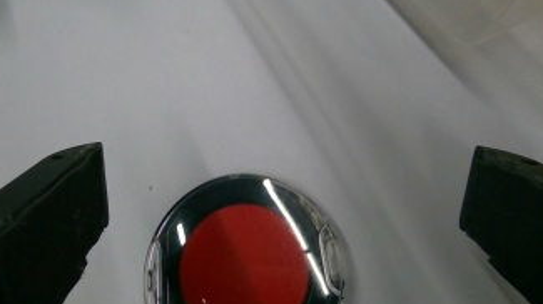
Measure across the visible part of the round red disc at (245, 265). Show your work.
Actual size ~ 3.9 cm
Endpoints: (181, 265), (306, 265)
Apparent size = 306 - 181 = 125 px
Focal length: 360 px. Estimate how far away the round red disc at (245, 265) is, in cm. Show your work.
Depth = focal length * actual size / apparent size = 360 * 3.9 / 125 = 11.2 cm
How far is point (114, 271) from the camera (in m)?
0.12
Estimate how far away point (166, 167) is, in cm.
13.6
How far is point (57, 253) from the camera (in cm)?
6.7
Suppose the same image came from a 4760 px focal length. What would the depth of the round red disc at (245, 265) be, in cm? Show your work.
Depth = focal length * actual size / apparent size = 4760 * 3.9 / 125 = 148.5 cm
